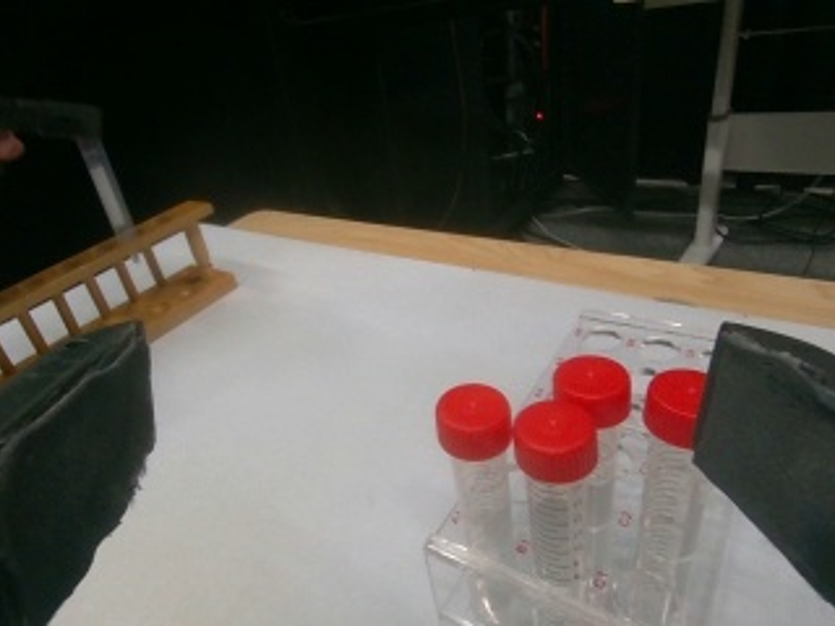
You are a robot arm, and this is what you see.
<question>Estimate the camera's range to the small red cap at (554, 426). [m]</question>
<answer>0.144 metres</answer>
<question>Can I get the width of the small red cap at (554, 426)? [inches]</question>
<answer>0.8 inches</answer>
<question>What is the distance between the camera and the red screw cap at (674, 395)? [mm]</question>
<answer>145 millimetres</answer>
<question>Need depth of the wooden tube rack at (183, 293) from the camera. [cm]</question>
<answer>52.2 centimetres</answer>
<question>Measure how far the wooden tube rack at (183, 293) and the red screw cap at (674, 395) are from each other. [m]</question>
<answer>0.451 metres</answer>
